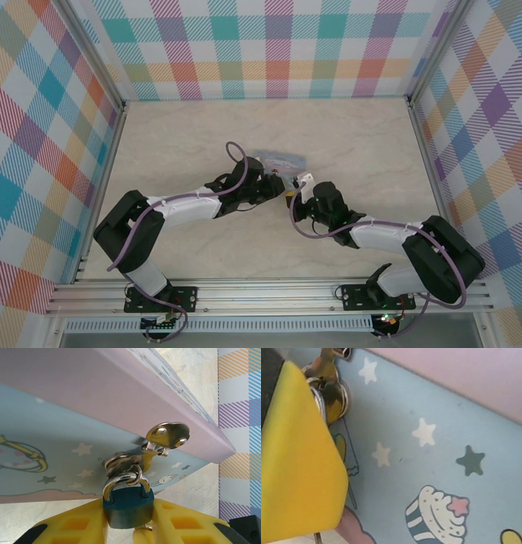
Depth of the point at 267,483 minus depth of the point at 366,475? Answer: -5.0cm
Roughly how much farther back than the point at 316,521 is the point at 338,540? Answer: 11.8cm
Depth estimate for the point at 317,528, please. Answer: 7.4cm
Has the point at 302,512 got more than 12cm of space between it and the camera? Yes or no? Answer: No
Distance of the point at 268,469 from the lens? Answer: 5.6cm
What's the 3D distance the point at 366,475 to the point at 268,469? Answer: 5.2cm
